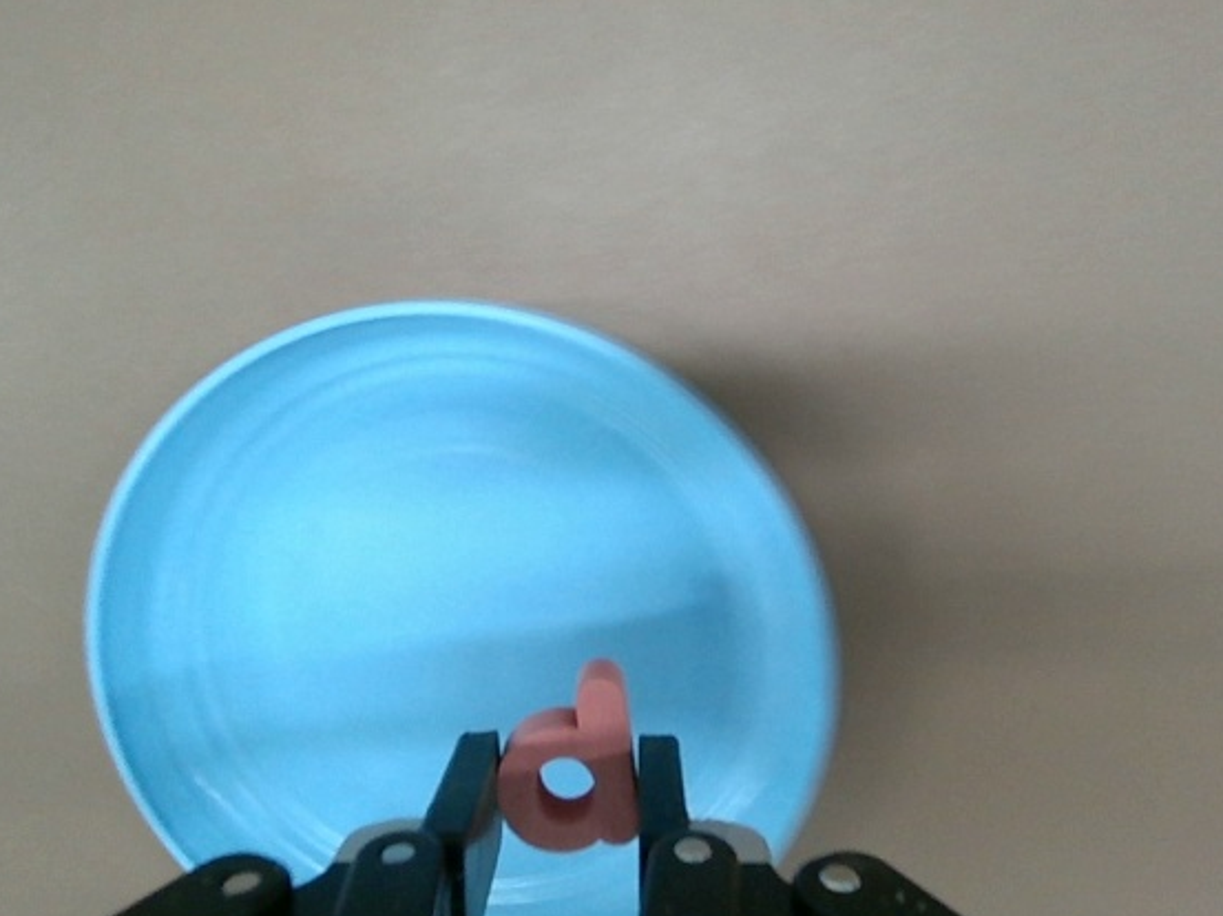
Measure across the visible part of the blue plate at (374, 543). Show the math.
Actual size ~ 19.3 cm
Opposite edges: (90, 607), (814, 563)
Size in the image = sqrt((814 - 90)**2 + (607 - 563)**2) = 725 px
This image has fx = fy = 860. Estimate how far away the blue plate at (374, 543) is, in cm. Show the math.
Distance = focal length * actual size / size in the image = 860 * 19.3 / 725 = 22.9 cm
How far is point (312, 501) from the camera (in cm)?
24.1
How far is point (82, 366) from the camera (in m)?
0.244
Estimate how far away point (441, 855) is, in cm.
11.9
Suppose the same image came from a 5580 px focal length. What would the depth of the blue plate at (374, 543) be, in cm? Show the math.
Distance = focal length * actual size / size in the image = 5580 * 19.3 / 725 = 148.5 cm
